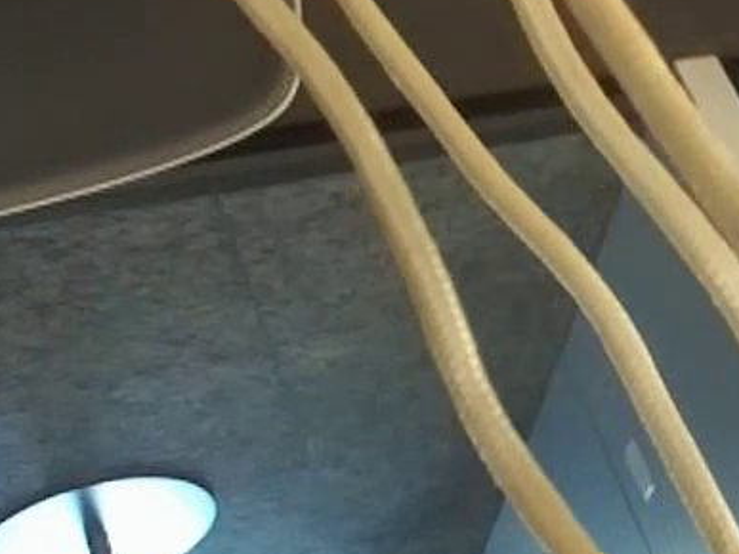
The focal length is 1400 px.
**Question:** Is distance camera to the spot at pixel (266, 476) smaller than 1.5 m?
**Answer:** No

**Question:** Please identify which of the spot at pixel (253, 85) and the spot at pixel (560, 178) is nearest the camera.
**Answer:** The spot at pixel (253, 85)

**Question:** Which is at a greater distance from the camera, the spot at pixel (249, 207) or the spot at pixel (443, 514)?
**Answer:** The spot at pixel (443, 514)

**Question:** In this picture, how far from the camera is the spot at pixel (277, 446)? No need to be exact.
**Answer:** 3.4 m

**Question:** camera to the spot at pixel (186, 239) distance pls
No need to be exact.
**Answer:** 2.6 m

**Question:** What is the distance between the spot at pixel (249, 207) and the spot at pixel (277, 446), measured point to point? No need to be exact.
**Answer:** 0.9 m

